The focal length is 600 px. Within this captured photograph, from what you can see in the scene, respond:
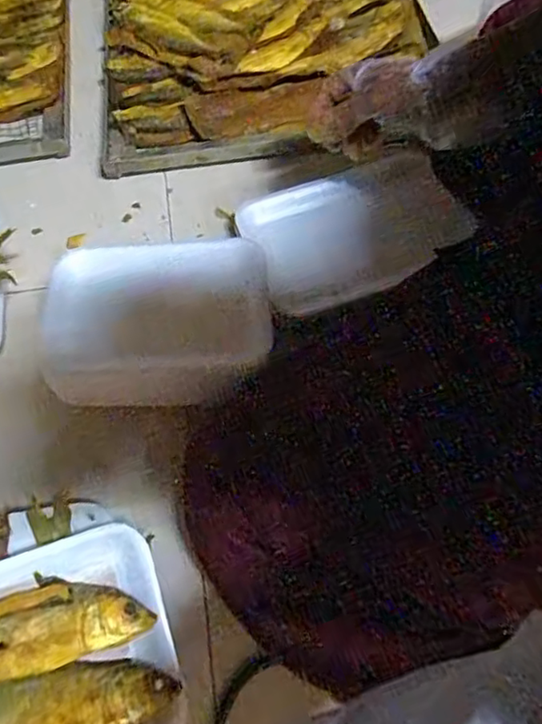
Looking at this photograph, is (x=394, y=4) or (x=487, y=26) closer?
(x=487, y=26)

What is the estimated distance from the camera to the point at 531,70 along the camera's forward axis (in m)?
0.45

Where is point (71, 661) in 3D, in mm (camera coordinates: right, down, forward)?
(-125, 180, 392)

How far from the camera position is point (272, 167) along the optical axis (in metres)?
0.66

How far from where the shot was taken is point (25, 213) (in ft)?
2.05

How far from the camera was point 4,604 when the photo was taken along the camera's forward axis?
0.40 meters

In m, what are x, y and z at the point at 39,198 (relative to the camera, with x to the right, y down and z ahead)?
(-0.264, -0.186, 0.634)

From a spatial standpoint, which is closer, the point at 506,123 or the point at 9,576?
the point at 9,576

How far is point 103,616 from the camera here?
0.39m

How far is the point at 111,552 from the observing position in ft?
1.38

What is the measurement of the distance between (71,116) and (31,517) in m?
0.49

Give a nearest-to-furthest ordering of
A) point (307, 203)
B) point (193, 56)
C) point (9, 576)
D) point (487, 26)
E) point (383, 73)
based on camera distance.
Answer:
point (9, 576) < point (487, 26) < point (383, 73) < point (307, 203) < point (193, 56)

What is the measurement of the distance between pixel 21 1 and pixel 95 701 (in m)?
0.87

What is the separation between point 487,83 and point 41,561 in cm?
47.9

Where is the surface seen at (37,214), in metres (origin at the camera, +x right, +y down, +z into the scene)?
(-0.262, -0.165, 0.627)

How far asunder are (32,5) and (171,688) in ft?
2.82

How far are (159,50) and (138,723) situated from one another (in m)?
0.70

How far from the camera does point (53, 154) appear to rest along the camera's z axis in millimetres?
661

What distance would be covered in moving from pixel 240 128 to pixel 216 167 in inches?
2.51

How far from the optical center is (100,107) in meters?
0.71

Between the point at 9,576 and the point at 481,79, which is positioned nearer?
the point at 9,576

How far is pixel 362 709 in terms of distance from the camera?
221 millimetres

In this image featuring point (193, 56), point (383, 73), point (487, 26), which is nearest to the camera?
point (487, 26)
